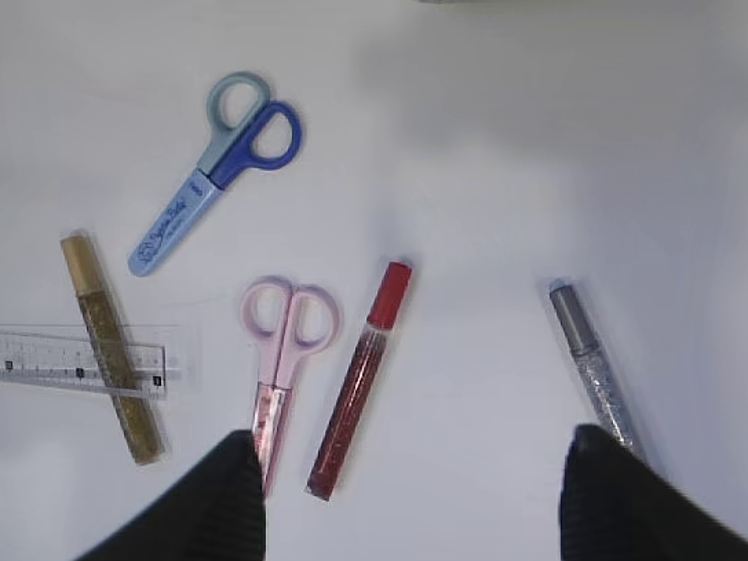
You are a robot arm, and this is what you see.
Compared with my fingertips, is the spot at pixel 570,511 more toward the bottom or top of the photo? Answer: The spot at pixel 570,511 is closer to the bottom edge than the fingertips.
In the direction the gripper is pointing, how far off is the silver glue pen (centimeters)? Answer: About 17.7 cm, forward only.
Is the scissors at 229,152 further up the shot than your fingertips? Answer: Yes.
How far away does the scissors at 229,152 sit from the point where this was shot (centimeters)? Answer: It's 34.7 cm away.
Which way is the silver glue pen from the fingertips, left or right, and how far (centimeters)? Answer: For the silver glue pen: 8.5 cm right.
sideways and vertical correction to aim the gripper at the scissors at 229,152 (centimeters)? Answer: 8.6 cm left and 0.1 cm up, roughly.
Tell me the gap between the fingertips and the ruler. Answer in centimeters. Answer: Something like 34.6 cm.
